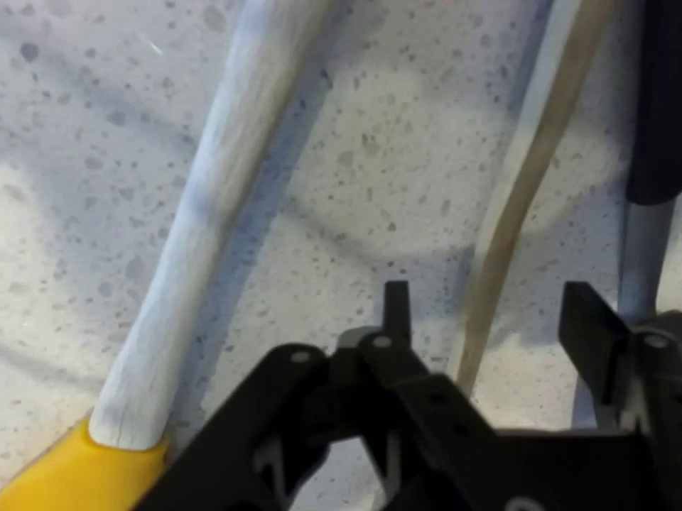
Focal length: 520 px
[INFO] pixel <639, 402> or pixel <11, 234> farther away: Pixel <11, 234>
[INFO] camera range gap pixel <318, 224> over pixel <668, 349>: 76 mm
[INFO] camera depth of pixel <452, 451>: 80 mm
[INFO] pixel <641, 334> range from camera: 120 mm
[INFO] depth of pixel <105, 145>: 165 mm
